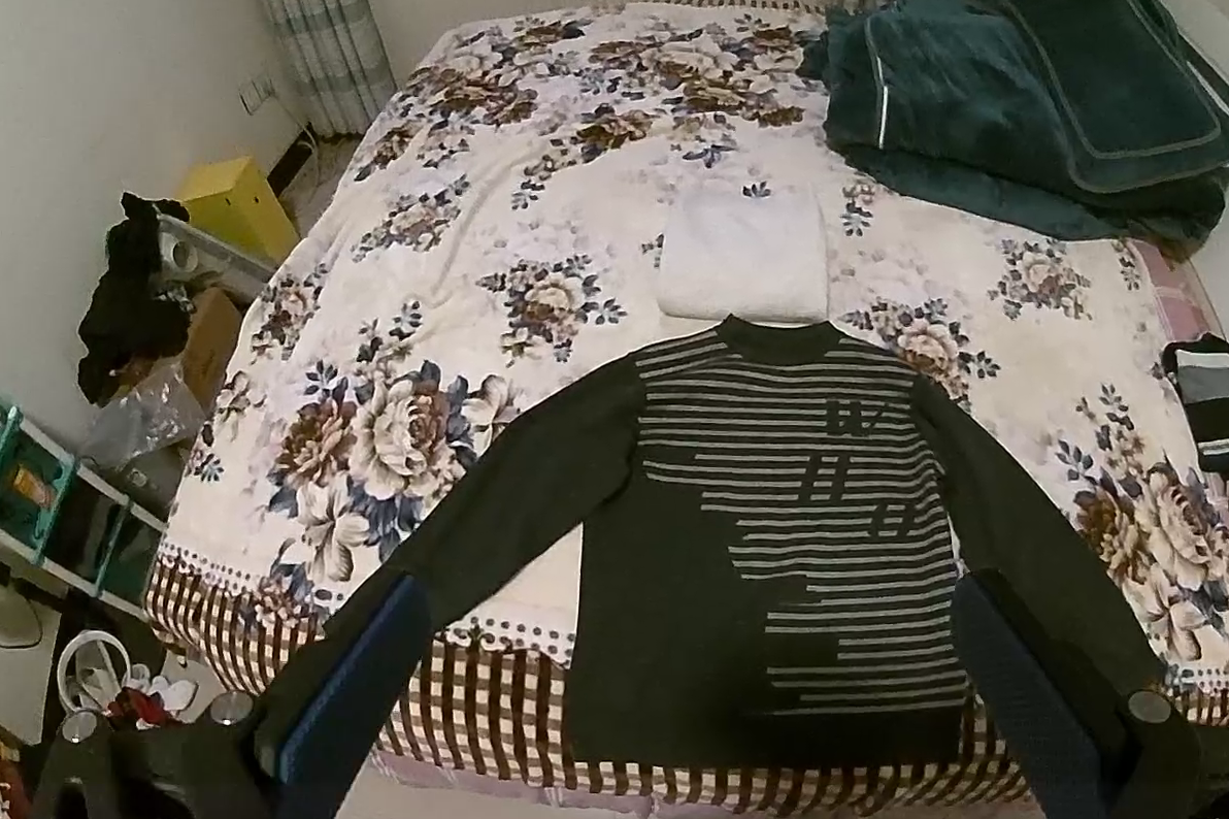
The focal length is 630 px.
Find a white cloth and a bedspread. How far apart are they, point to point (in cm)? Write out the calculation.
White cloth: at (742, 252), depth ≈ 92.8 cm
Bedspread: at (478, 261), depth ≈ 98.0 cm
Difference in the image plane ≈ 42.3 cm
Depth difference = 98.0 − 92.8 = 5.2 cm
Distance = √(difference in the image plane² + depth difference²) = √(42.3² + 5.2²) = 42.6 cm
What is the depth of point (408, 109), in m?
1.267
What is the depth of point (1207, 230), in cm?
90.6
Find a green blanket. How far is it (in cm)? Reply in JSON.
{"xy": [1045, 102], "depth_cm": 94.3}
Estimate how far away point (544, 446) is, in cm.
78.2
